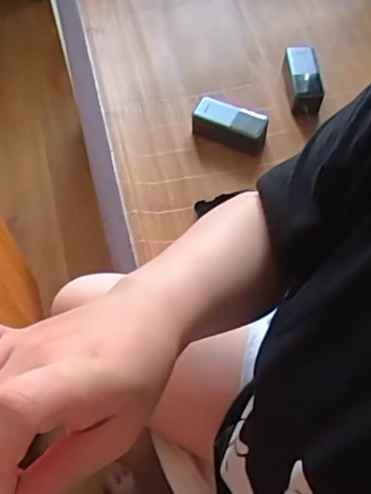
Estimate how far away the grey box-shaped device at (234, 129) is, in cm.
101.9
